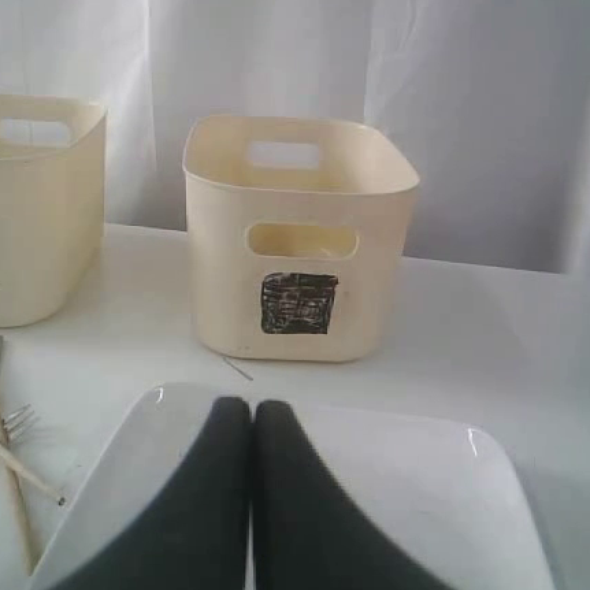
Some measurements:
Current distance from fingertips to the large white square plate seen at (x=416, y=511)?
31.5 cm
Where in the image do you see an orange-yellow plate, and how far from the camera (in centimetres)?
I'd need a view that shows the orange-yellow plate, and this one doesn't.
